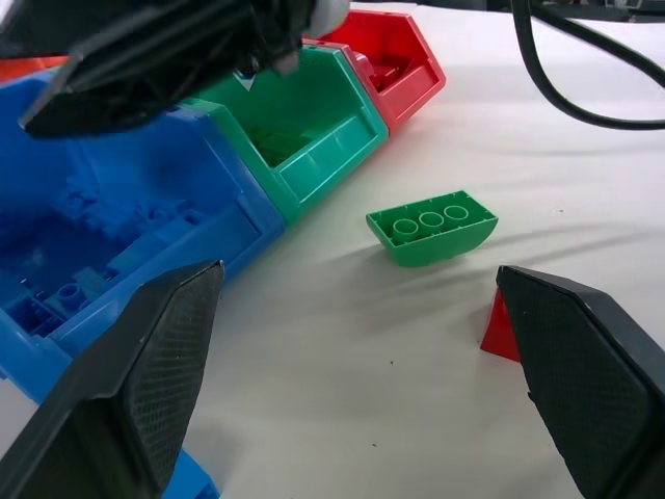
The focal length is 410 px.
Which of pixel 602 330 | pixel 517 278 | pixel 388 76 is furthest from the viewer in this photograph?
pixel 388 76

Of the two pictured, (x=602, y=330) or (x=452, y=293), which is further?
(x=452, y=293)

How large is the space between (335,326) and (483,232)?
87mm

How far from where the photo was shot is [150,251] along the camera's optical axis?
190mm

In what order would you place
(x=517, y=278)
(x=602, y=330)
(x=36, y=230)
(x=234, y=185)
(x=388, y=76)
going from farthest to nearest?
1. (x=388, y=76)
2. (x=36, y=230)
3. (x=234, y=185)
4. (x=517, y=278)
5. (x=602, y=330)

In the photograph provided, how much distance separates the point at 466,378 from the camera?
0.522 feet

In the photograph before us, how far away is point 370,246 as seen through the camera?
0.737 ft

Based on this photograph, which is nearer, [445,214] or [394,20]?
[445,214]

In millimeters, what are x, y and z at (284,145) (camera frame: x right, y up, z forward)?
(-33, 74, 284)

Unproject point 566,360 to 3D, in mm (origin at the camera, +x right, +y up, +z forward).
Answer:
(43, -20, 74)

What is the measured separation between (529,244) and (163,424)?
0.20 meters

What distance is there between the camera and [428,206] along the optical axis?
21.5cm

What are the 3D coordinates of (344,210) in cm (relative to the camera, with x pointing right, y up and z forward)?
(0.8, 2.5, 25.2)

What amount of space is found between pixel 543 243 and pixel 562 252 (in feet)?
0.03

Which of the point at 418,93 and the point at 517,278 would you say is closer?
the point at 517,278

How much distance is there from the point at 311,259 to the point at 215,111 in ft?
0.29

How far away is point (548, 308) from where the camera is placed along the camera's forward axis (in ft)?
0.27

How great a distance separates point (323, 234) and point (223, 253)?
7.4 centimetres

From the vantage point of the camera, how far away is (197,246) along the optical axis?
16.8 cm

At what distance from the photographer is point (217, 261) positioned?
9.9 cm

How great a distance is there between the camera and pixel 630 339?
0.212 feet

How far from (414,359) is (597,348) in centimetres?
10.6

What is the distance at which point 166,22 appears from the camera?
0.11 m
